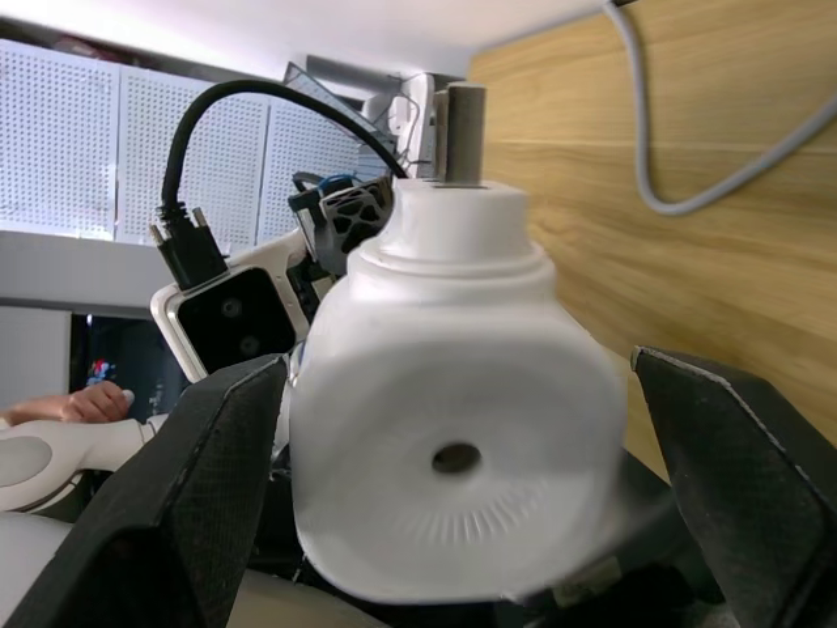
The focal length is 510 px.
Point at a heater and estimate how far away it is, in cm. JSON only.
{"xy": [450, 450], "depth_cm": 9.3}
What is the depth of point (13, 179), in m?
1.106
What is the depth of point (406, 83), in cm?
90.0
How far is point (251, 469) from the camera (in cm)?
7.9
